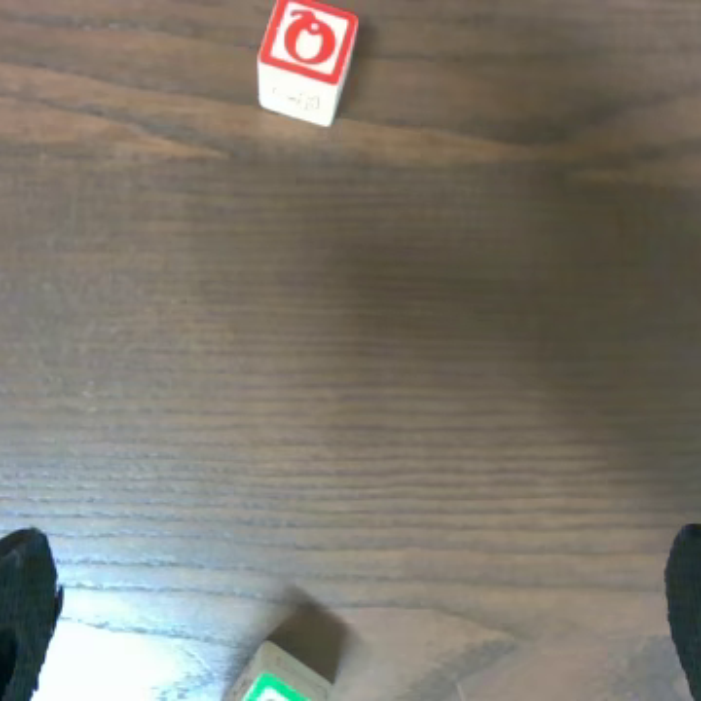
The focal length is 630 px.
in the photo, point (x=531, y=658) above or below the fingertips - below
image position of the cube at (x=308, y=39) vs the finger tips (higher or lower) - higher
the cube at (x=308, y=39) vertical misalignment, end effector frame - 7.8 cm up
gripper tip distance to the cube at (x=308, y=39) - 19.1 cm
